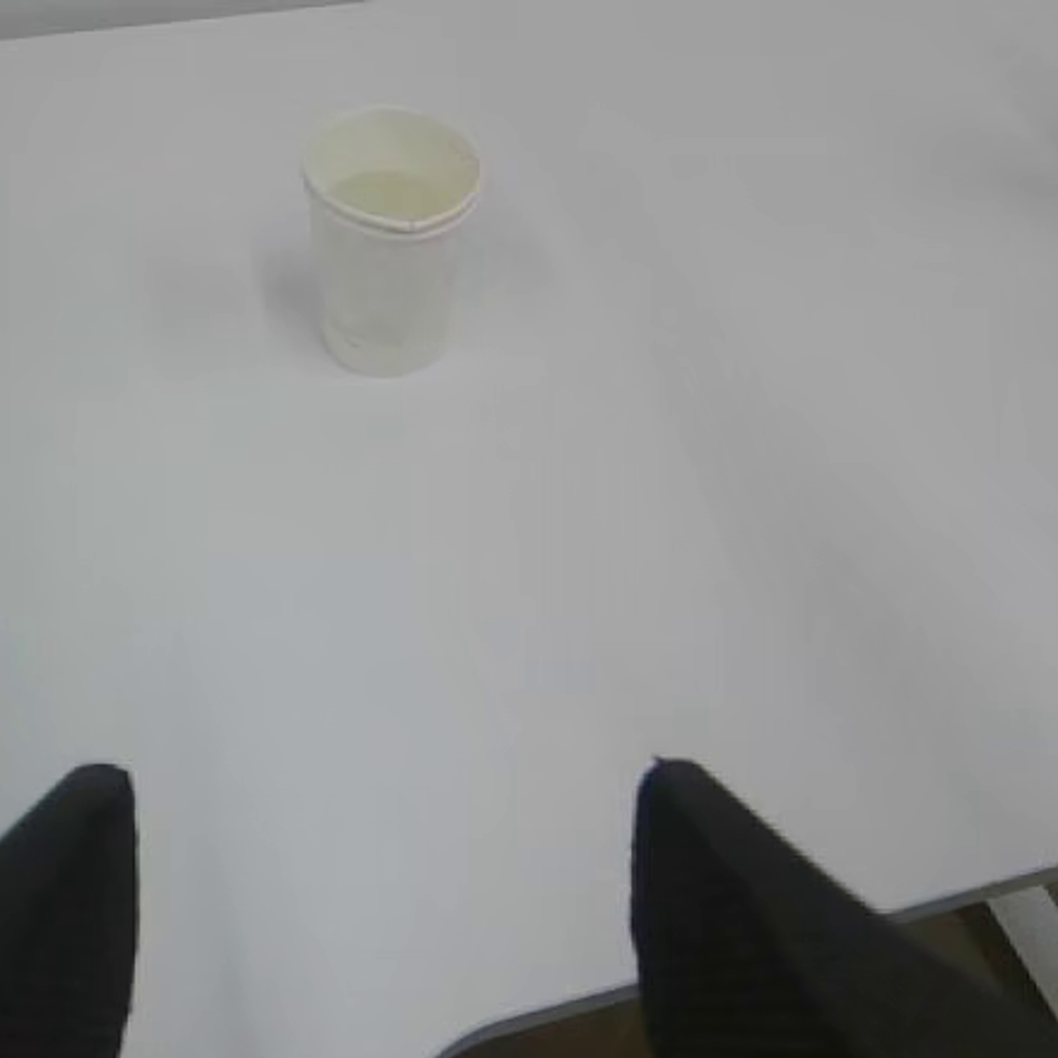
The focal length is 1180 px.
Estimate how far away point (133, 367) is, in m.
0.491
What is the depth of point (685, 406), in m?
0.481
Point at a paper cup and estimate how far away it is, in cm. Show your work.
Location: (394, 234)
Edge pixels: (391, 109), (391, 374)
Apparent size = 374 - 109 = 265 px
Real size ≈ 10.5 cm
Depth = focal length · real size / apparent size = 1180 · 10.5 / 265 = 46.8 cm
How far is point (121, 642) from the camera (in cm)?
40.7
